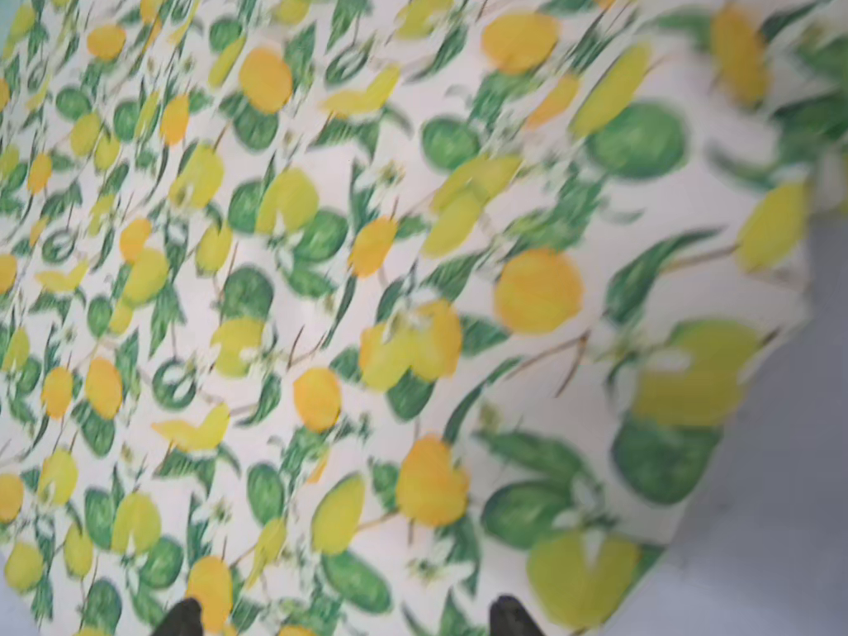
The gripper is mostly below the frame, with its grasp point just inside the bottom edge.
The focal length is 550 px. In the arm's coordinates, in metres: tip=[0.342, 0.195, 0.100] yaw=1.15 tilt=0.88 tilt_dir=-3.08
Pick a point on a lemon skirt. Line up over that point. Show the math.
Lemon skirt: pixel (352, 289)
Going straight down, the gripper lands at: (475, 563)
Offset right in the image ≈ -0.038 m
Offset up in the image ≈ 0.085 m
Image right, in the arm's axes = (cos(yaw), sin(yaw)) = (cos(1.15), sin(1.15)) = (0.408, 0.913)
Image up, in the arm's axes = (-sin(yaw), cos(yaw)) = (-0.913, 0.408)
Move = offset right * image right + offset up * image up = -0.038 * (0.408, 0.913) + 0.085 * (-0.913, 0.408) = (-0.093, 0.000) m
New position = tip + move = (0.342, 0.195) + (-0.093, 0.000) = (0.249, 0.195) m
Length of the move = sqrt((-0.093)^2 + 0.000^2) = 0.093 m
Lined up already (within 0.02 m)? 0.093 >= 0.02, so no
